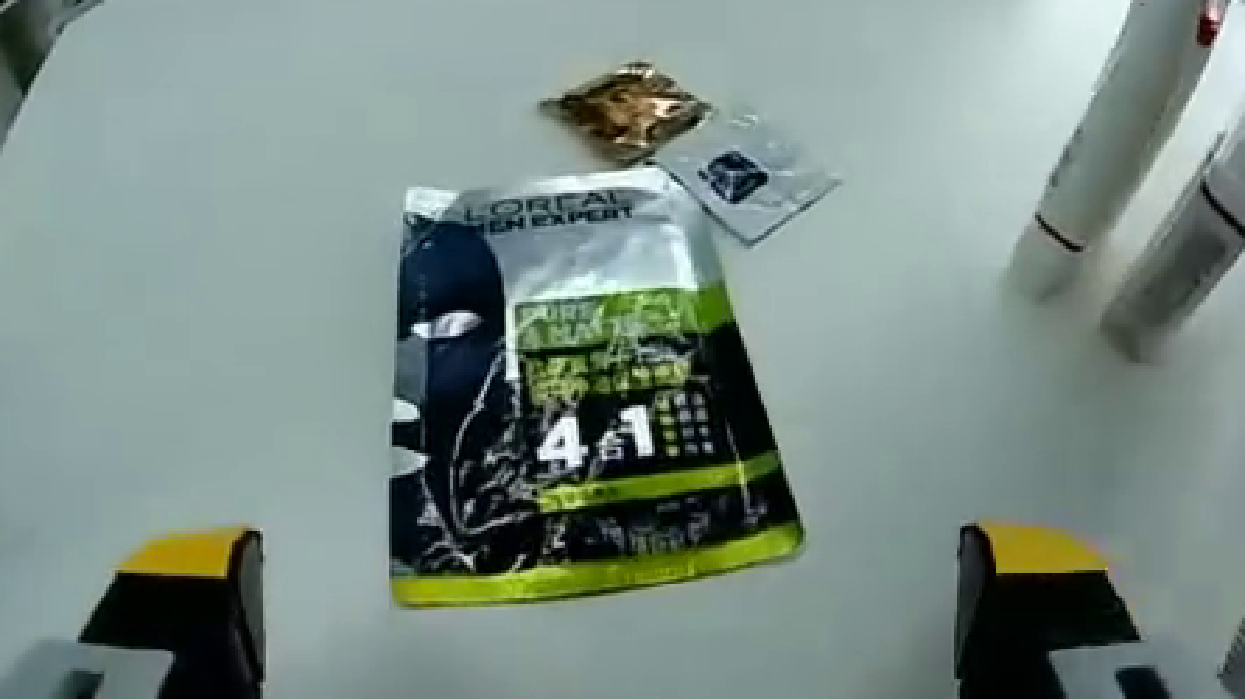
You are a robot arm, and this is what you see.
- Is the sachet at (x=583, y=390)'s width under 0.3 metres?
- yes
- Checking: how far is the sachet at (x=583, y=390) from my camera right now, in meters?
- around 0.184 metres
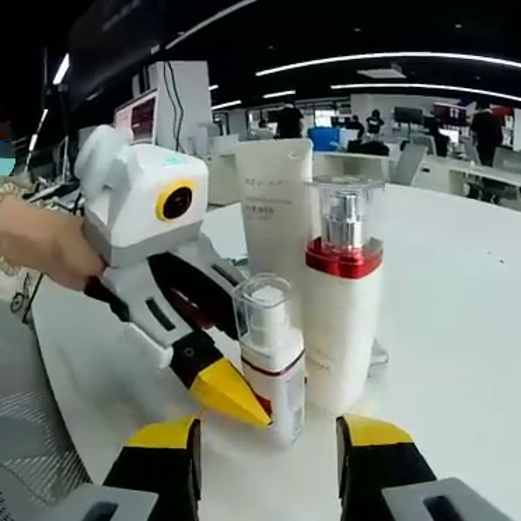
- Is the small bottle at (x=273, y=352)'s width under 0.054 metres?
- yes
- Checking: how far is the small bottle at (x=273, y=352) from my camera right now, in meters?
- around 0.142 metres
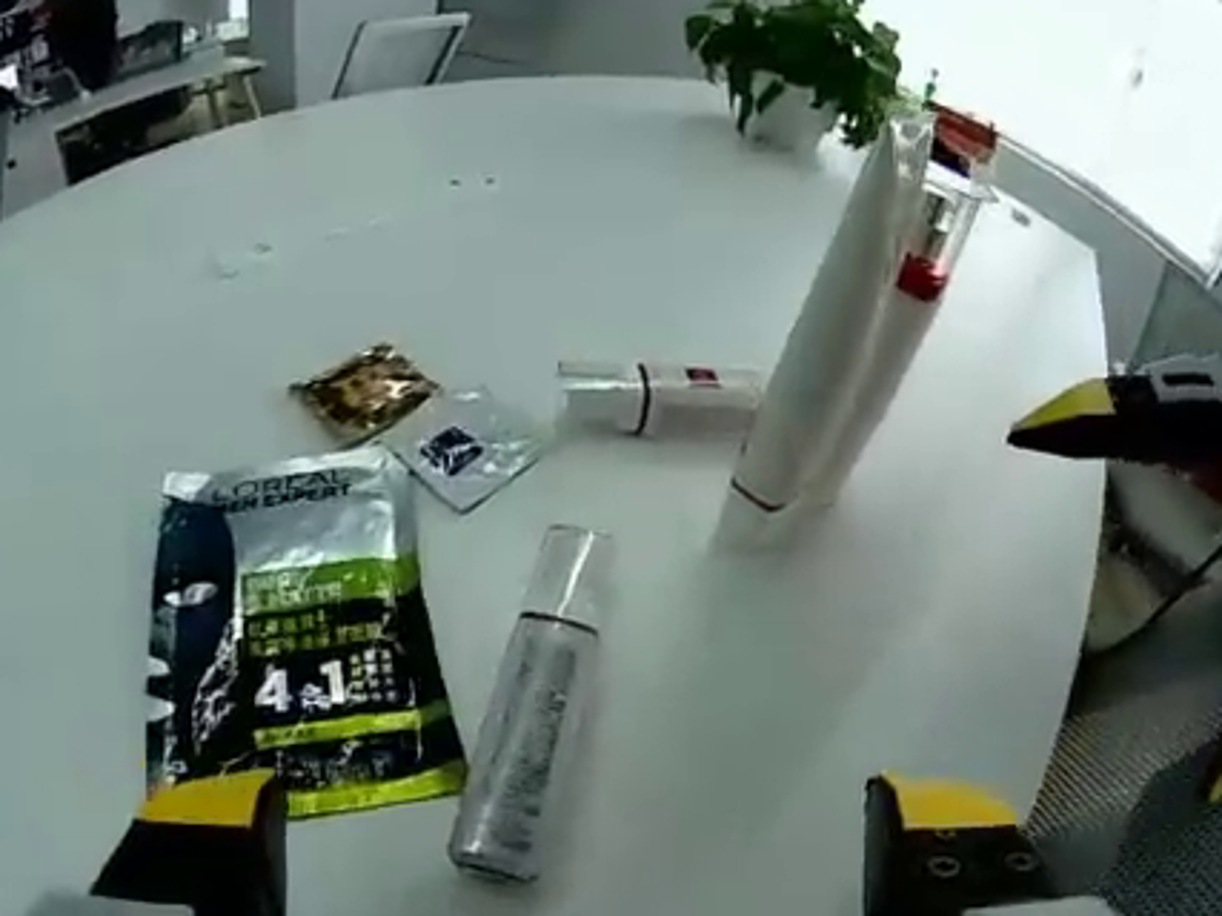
- Is the silvery bottle at (x=530, y=705)'s width under 0.05 metres?
- yes
- Checking: how far is the silvery bottle at (x=530, y=705) from my camera right now, in meters?
- around 0.174 metres
